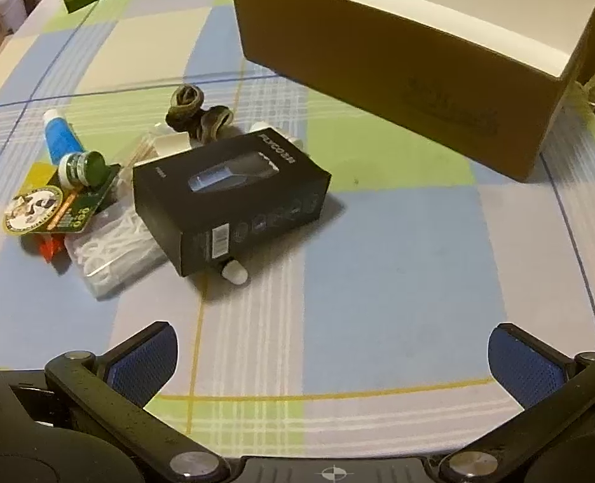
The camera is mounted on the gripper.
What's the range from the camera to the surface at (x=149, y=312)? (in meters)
about 0.322 m

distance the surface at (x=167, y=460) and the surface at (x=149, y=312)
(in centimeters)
about 27.6 cm

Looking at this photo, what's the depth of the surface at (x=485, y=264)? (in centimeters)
about 32.6 cm

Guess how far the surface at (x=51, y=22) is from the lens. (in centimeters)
about 61.9 cm

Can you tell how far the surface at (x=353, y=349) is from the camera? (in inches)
about 11.7 in

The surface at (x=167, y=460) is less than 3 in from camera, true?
yep

